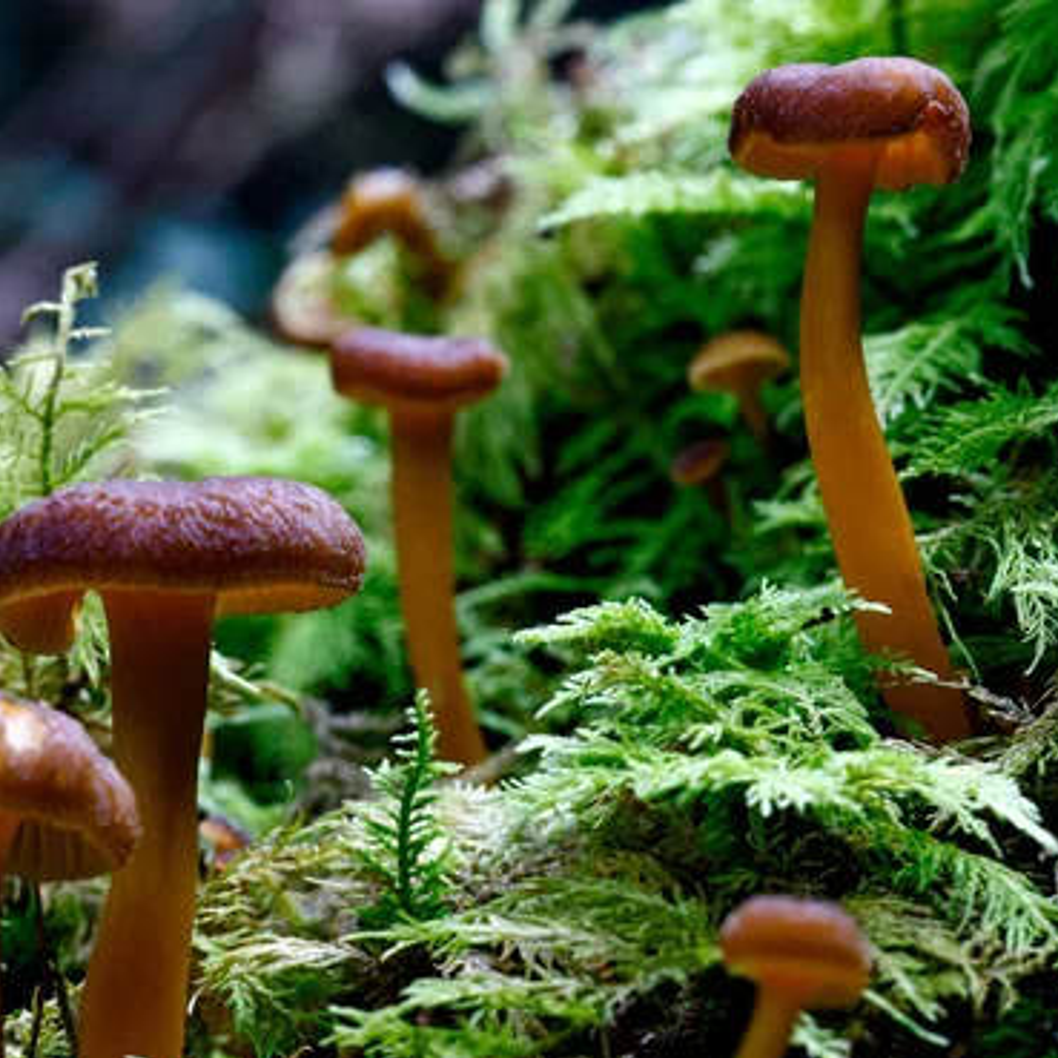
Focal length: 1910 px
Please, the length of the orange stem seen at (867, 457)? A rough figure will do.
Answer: 0.05 meters
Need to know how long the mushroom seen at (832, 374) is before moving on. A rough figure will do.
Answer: 0.06 meters
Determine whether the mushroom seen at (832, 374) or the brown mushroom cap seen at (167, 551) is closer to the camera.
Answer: the brown mushroom cap
